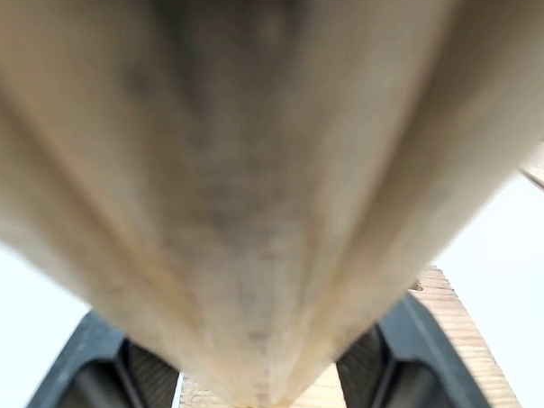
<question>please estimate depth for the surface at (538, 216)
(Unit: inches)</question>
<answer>14.6 inches.</answer>
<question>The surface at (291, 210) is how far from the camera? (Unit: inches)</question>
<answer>1.8 inches.</answer>
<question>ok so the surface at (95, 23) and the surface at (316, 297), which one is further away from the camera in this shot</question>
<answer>The surface at (316, 297).</answer>
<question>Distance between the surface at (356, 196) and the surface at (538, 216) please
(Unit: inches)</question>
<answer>18.5 inches.</answer>
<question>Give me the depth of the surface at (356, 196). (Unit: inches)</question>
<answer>1.8 inches.</answer>
